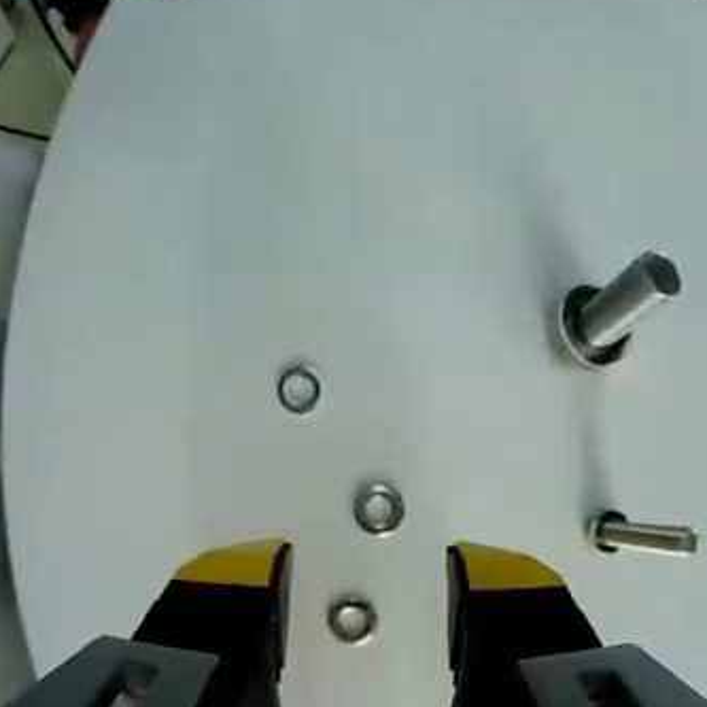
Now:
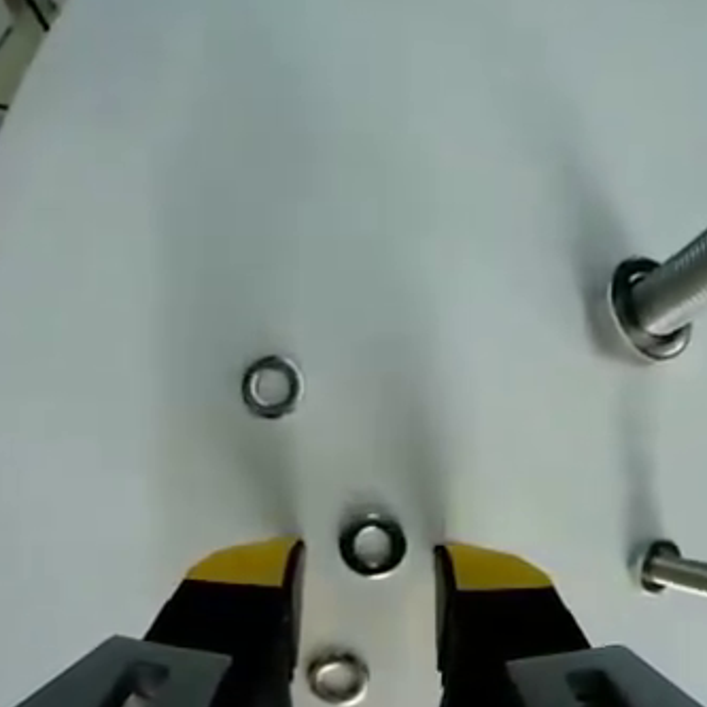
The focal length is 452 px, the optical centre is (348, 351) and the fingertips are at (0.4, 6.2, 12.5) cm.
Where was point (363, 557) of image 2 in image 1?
[372, 518]
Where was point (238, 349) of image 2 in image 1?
[268, 359]
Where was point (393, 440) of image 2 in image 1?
[394, 432]
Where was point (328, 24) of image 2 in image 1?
[331, 74]
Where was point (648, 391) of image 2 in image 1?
[597, 393]
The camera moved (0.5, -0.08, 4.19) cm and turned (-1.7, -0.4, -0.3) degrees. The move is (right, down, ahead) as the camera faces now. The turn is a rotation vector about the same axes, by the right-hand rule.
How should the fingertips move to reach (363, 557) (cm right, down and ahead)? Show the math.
In image 1: (372, 518)
Lens distortion: significant, but it mostly cancels in the depth
With the camera's turn undone = (372, 518) rotated by (1.7, 0.4, 0.3) degrees = (374, 503)
Shift in y = 503 - 557 = -54 px
Pixels from centre = 503 - 351 = 152 px
Depth = (focal length * move down - pixels from centre * move ahead) / shift = (452 * (-0.08) - 152 * 4.19) / (-54) = (-36.16 - 636.88) / (-54) = -673.04 / (-54) = 12.5 cm
Right of the camera ≈ 0.4 cm
Down from the camera ≈ 6.1 cm
Offset = (right, down, depth) - fingertips = (0.4, 6.1, 12.5) - (0.4, 6.2, 12.5) = (0.0, -0.1, 0.0) cm
If I closed now, would that point be between the fingertips? yes
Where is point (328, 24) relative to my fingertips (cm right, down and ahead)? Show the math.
In image 1: (331, 74)
Lens distortion: too large to triangulate
Depth ≈ 18.3 cm
Right of the camera ≈ -1.0 cm
Down from the camera ≈ -16.4 cm
Offset = (right, down, depth) - fingertips = (-1.0, -16.4, 18.3) - (0.4, 6.2, 12.5) = (-1.4, -22.6, 5.8) cm
If I closed now, would that point be between the fingertips? no
